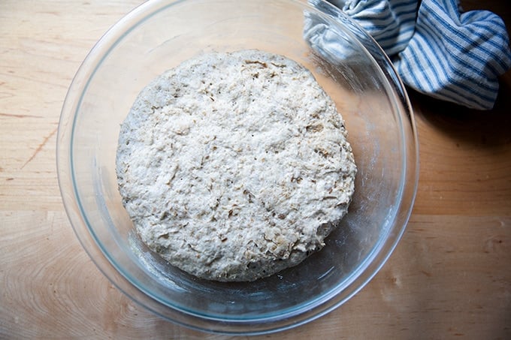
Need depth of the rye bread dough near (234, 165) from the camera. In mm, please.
The rye bread dough near (234, 165) sits about 462 mm away.
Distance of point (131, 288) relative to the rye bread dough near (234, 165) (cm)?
Approximately 11.8 cm.
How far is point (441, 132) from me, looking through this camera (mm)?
It's roughly 521 mm from the lens.
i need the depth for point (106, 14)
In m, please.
Looks like 0.514 m.
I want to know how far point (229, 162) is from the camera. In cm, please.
Roughly 46.2 cm.
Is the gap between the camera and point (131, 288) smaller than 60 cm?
yes
